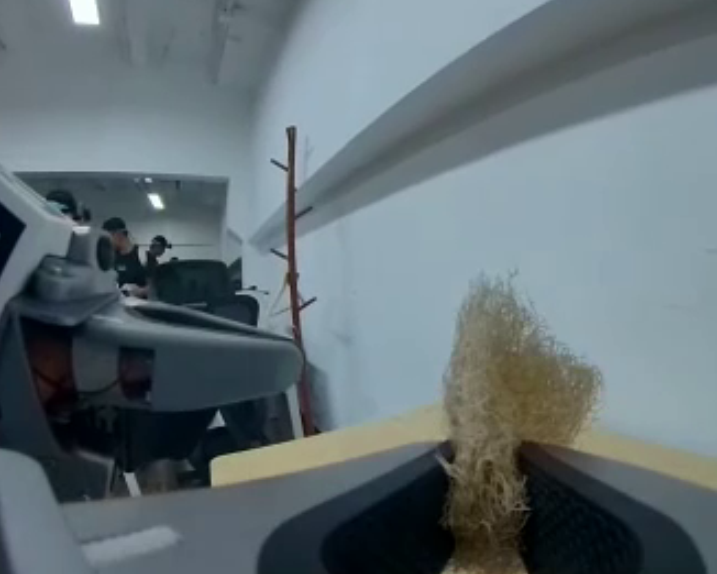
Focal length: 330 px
closer to camera: the spot at pixel x=671, y=240 or the spot at pixel x=298, y=192?
A. the spot at pixel x=298, y=192
B. the spot at pixel x=671, y=240
B. the spot at pixel x=671, y=240
distance the spot at pixel x=324, y=64 and the spot at pixel x=298, y=192
A. 0.6m
B. 1.1m
A. 0.6m
How far off is the spot at pixel x=460, y=535 from whoever took this picture in m? Roughly is fine.
0.1m
Is the spot at pixel x=324, y=64 more remote from the camera than the spot at pixel x=194, y=370?
A. Yes
B. No
A. Yes
Tell me by how much the spot at pixel x=357, y=377 is farther from the camera than the spot at pixel x=331, y=117.
A. 0.3m
B. 0.7m
C. 0.4m
D. 1.1m
A. 0.3m
Please estimate how far the spot at pixel x=194, y=370 lies from the spot at pixel x=671, y=240.
A. 0.8m
B. 1.3m
C. 0.6m
D. 1.9m
C. 0.6m
